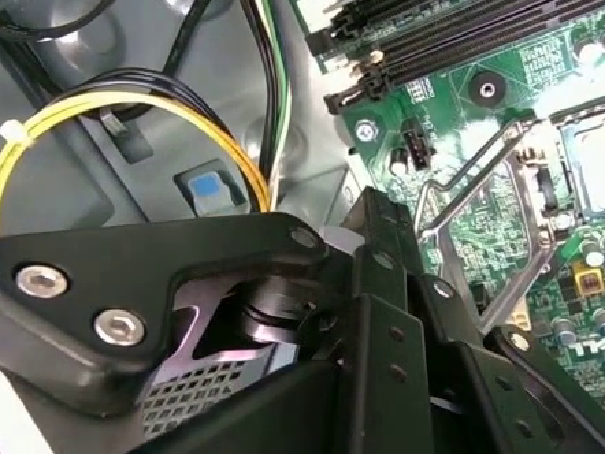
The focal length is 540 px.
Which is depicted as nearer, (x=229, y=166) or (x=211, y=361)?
(x=211, y=361)

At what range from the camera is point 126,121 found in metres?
0.23

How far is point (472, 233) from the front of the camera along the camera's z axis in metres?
0.21

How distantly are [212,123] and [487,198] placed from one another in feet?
0.34

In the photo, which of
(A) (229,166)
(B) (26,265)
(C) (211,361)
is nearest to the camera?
(B) (26,265)

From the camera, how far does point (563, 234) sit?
0.19 metres

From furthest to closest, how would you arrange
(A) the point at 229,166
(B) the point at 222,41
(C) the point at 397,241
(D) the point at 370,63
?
1. (A) the point at 229,166
2. (B) the point at 222,41
3. (D) the point at 370,63
4. (C) the point at 397,241

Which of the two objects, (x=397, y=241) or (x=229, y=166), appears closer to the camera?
(x=397, y=241)

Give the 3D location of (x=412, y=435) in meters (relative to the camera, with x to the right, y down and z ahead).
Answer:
(0.015, 0.028, 0.070)

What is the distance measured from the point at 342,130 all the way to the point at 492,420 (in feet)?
0.47

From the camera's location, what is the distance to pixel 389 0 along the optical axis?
166 mm

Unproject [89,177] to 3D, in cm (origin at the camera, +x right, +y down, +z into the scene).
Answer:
(-9.0, -2.1, 23.8)

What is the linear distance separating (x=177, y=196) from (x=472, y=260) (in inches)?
5.13

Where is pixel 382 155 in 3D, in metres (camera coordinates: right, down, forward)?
(0.030, -0.026, 0.199)

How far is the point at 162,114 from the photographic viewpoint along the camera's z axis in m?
0.23

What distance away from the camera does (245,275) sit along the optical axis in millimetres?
102

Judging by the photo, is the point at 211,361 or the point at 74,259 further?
the point at 211,361

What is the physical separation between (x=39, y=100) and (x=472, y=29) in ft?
0.55

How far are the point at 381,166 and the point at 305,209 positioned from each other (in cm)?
4.1

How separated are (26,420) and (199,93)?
0.17m

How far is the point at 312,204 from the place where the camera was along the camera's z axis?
8.86 inches

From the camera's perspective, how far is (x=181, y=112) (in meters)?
0.16

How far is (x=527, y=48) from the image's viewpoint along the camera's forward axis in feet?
0.55
